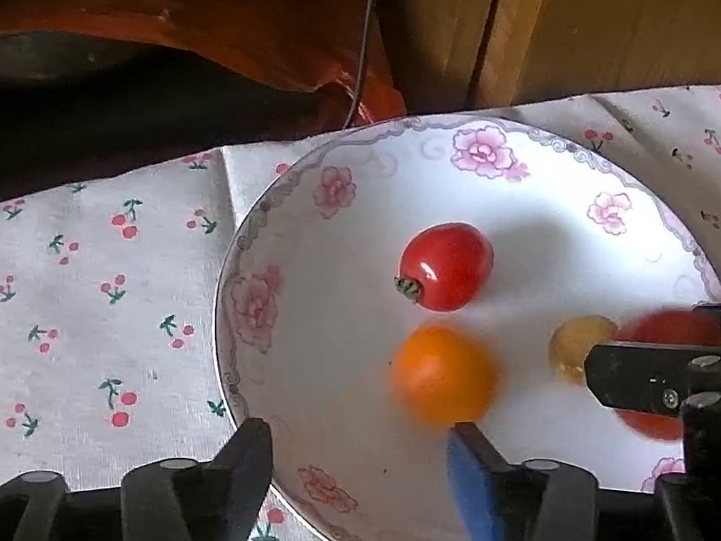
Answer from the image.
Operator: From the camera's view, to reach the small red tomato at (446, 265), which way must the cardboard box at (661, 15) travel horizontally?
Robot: left
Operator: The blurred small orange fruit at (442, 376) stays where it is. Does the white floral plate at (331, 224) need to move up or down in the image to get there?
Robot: down
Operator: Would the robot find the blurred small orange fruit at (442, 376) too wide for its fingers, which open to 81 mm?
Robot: No
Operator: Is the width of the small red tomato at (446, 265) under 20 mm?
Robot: No
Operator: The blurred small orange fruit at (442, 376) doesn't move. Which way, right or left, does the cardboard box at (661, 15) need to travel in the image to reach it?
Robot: left
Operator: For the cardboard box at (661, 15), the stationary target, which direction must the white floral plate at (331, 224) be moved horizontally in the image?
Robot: right
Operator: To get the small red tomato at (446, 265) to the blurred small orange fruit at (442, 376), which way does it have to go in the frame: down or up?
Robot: down
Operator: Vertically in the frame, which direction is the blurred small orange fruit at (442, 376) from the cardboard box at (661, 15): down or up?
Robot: down
